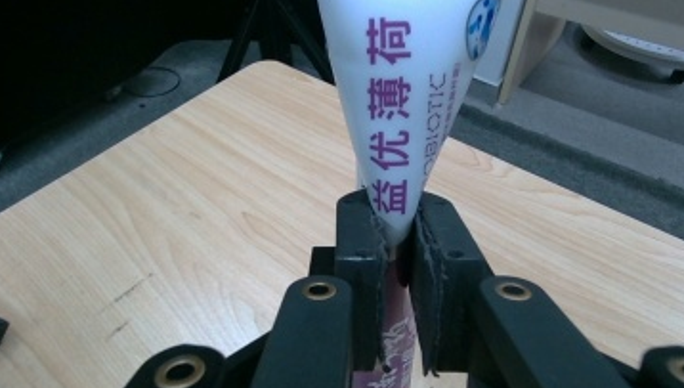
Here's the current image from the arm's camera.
Between the point at (656, 77) and the white tube at (407, 92), the greater distance from the camera belongs to the point at (656, 77).
Weighing the point at (415, 205) against the point at (513, 148) for camera distance, the nearer is the point at (415, 205).
From where the picture was taken, the point at (211, 335) is about 27.1 cm away.
Comparing how far the point at (92, 83) and the point at (337, 176) are from the camera, the farther is the point at (92, 83).
